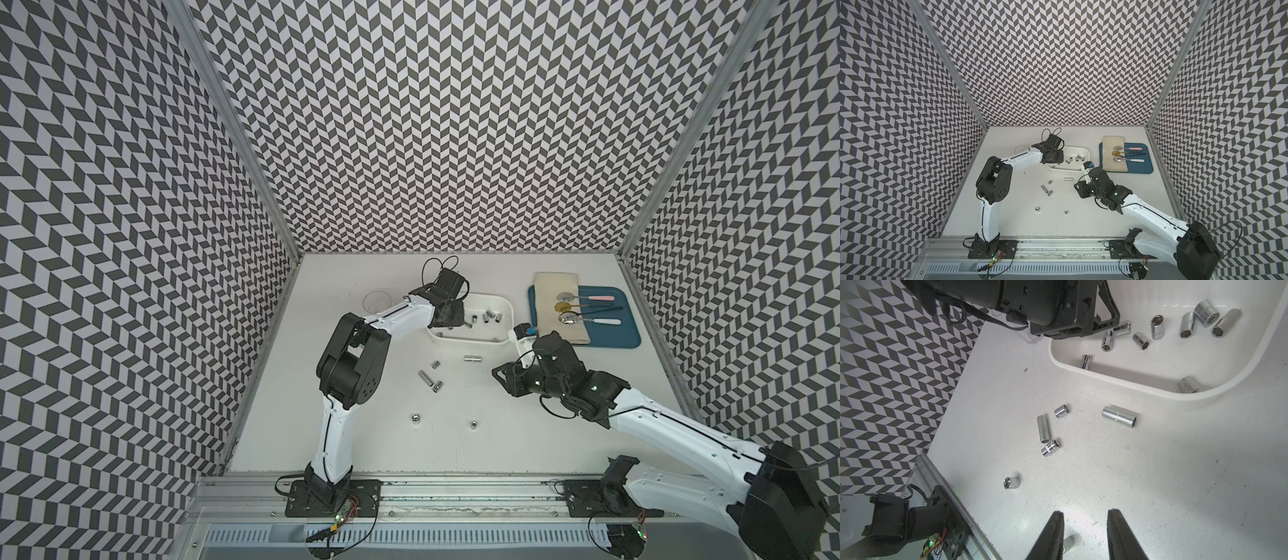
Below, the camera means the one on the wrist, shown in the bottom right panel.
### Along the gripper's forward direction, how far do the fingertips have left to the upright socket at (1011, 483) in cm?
14.0 cm

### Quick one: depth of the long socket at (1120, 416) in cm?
21.6 cm

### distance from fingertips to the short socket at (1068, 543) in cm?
15.1 cm

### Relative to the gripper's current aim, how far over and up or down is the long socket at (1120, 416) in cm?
6.1 cm right and 0.2 cm up

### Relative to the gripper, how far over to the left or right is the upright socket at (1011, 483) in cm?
11.1 cm left

